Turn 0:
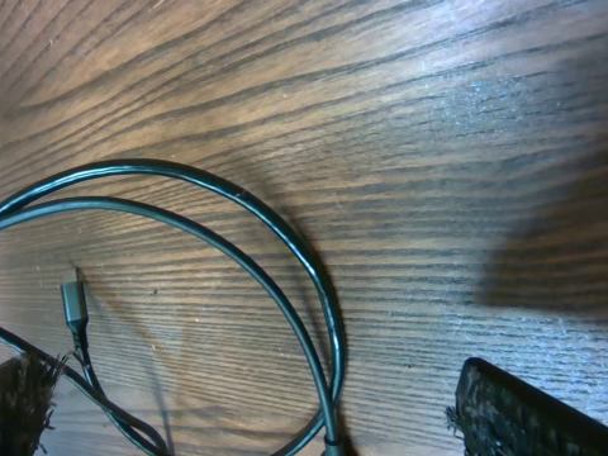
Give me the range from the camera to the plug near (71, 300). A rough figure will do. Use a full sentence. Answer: The plug near (71, 300) is at a depth of 8 inches.
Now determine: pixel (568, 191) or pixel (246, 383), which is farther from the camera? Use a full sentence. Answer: When pixel (568, 191) and pixel (246, 383) are compared by camera distance, the farther is pixel (246, 383).
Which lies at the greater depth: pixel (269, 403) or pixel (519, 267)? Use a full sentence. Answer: Between pixel (269, 403) and pixel (519, 267), the object deeper in the scene is pixel (269, 403).
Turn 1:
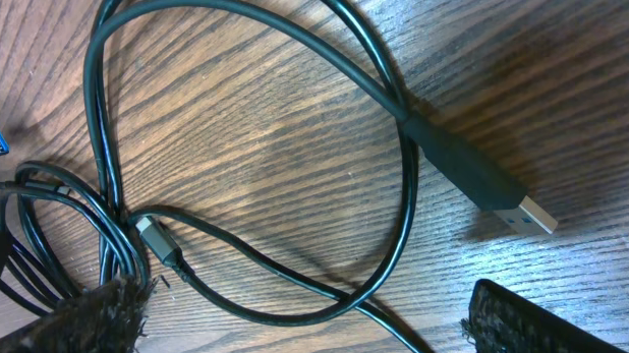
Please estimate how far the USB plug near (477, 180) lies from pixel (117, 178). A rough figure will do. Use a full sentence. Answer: Between the USB plug near (477, 180) and pixel (117, 178), the distance is 7 inches.
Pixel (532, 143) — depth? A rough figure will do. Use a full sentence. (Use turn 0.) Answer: Seen from the camera, pixel (532, 143) lies at a depth of 4 inches.
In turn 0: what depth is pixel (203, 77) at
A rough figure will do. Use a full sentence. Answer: Pixel (203, 77) is at a depth of 5 inches.
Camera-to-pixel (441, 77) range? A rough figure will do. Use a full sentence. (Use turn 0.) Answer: In camera coordinates, pixel (441, 77) has a depth of 4 inches.
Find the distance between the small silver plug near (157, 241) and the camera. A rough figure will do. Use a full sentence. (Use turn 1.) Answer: The small silver plug near (157, 241) is at a depth of 7 inches.
